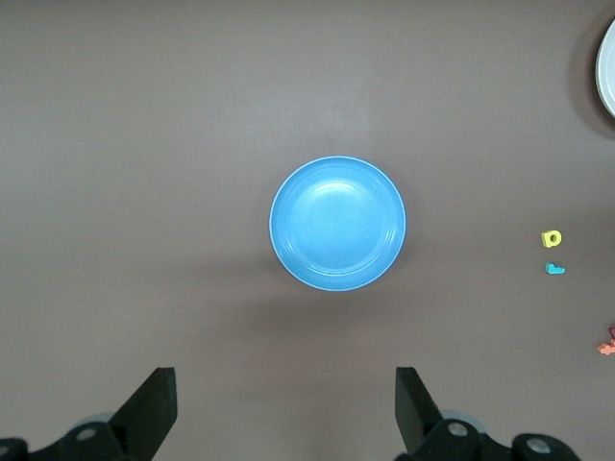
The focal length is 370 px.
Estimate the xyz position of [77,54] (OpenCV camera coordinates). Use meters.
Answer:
(-0.331, -0.257, 0.525)

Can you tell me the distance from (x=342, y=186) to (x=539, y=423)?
51.1 centimetres

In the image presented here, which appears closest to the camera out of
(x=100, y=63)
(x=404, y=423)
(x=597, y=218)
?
(x=404, y=423)

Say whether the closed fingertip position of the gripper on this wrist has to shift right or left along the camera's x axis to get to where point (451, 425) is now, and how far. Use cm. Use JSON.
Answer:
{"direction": "right", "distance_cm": 5.1}

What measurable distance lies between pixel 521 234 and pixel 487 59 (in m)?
0.264

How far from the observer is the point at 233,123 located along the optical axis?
540mm

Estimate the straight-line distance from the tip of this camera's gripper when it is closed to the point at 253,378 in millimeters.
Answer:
474

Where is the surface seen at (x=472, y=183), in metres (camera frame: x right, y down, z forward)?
(0.242, -0.076, 0.556)

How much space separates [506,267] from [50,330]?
0.725 meters

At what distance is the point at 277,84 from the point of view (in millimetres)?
532

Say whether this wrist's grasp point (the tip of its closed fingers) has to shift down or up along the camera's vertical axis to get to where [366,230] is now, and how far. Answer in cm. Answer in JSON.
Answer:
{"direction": "up", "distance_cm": 6.8}

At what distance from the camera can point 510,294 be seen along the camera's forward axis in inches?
22.87

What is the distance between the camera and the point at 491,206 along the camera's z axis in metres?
0.561

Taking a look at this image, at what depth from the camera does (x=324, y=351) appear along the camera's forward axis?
0.592 metres

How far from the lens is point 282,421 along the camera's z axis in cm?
61.0

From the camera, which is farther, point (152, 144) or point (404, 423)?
point (152, 144)

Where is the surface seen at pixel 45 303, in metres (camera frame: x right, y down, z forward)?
(-0.415, 0.107, 0.579)

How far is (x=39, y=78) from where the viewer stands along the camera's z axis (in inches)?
20.84

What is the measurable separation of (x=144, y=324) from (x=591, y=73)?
0.766m

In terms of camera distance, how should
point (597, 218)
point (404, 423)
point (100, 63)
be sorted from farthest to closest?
point (597, 218), point (100, 63), point (404, 423)

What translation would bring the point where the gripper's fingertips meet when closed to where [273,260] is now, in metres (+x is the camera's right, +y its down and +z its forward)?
(-0.046, -0.022, 0.406)

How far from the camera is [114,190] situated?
55.4cm

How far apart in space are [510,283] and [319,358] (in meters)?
0.323

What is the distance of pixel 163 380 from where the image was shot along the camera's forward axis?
0.450ft

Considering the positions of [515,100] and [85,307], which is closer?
[515,100]

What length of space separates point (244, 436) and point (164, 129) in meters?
0.505

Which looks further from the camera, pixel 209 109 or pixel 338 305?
pixel 338 305
